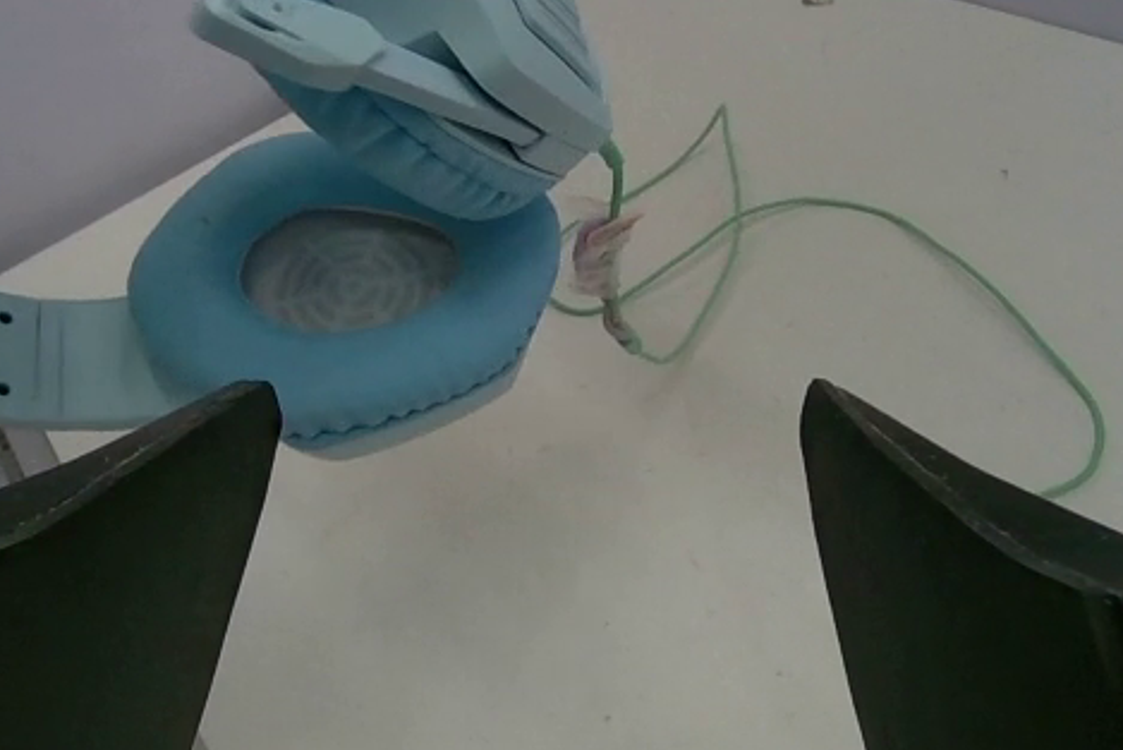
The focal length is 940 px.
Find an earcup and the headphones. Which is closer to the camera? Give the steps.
Earcup: pixel (348, 384), depth: about 24.8 cm
Headphones: pixel (365, 264), depth: about 28.3 cm
Depths: 24.8 < 28.3
Answer: earcup
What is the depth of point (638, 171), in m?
0.64
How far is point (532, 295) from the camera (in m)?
0.27
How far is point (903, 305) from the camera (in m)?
0.51
